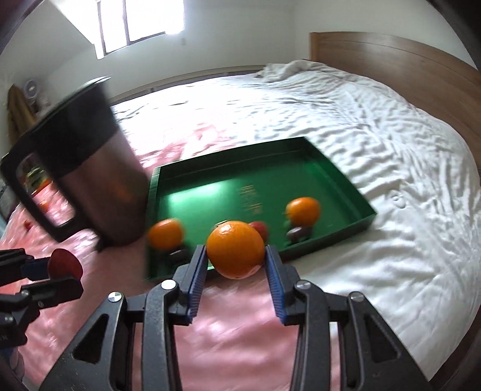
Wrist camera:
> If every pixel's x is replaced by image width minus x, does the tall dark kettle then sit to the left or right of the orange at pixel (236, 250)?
right
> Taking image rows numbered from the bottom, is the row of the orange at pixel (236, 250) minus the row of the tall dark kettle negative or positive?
negative
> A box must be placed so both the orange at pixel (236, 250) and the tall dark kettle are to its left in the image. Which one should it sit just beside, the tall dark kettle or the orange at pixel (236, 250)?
the orange
